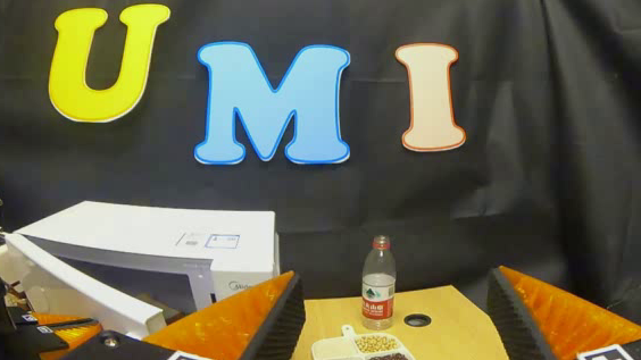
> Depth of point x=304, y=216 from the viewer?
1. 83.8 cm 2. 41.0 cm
1
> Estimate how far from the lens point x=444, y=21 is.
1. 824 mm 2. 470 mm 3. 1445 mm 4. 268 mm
1
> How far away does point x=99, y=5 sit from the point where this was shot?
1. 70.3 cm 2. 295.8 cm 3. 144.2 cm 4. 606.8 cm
1
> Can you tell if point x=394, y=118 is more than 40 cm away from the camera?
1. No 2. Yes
2
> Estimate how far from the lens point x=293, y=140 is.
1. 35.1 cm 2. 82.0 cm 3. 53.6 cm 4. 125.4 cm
2
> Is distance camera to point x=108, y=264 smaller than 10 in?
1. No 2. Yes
1
